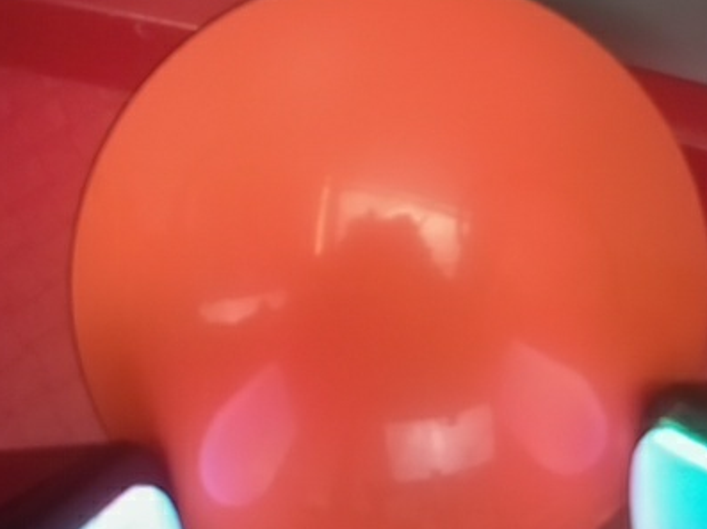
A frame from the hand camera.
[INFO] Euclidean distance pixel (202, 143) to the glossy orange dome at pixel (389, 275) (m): 0.024
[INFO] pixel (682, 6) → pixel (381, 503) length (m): 0.079
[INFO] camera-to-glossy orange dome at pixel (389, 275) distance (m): 0.060
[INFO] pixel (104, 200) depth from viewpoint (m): 0.063
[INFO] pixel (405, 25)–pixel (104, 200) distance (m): 0.037
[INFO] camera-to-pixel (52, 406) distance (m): 0.104
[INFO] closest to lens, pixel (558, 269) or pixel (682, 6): pixel (558, 269)
